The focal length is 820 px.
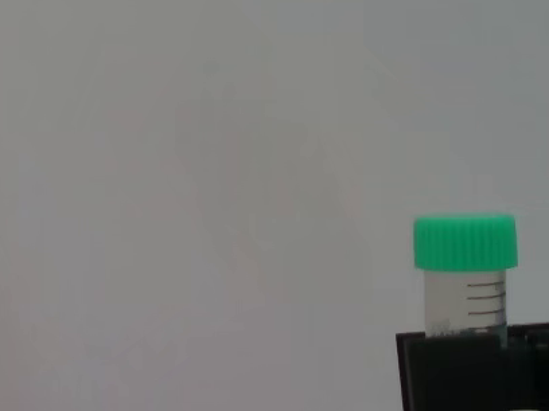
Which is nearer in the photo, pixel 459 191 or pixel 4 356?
pixel 4 356

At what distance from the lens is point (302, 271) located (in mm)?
454

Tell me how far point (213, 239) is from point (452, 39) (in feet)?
0.720

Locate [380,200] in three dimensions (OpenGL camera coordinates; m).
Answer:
(0.063, 0.003, -0.489)

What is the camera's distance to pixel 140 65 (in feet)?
1.304

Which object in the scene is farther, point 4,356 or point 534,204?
point 534,204

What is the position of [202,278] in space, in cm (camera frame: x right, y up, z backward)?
(-3.7, -3.7, -41.7)

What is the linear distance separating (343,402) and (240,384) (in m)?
0.073

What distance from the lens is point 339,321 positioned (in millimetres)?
471

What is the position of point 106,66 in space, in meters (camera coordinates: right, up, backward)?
(-0.079, 0.066, -0.388)

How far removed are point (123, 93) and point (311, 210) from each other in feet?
0.418

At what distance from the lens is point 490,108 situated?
1.799 ft

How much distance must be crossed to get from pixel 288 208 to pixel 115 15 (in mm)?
138

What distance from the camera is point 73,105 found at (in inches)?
14.88

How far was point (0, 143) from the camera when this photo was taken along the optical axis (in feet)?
1.179

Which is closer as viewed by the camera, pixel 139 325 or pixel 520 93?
pixel 139 325

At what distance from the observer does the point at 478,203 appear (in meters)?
0.540

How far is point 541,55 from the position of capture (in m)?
0.581

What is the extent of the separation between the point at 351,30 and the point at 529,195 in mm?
188

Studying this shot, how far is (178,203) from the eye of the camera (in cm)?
40.9

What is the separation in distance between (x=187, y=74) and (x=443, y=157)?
18.9cm
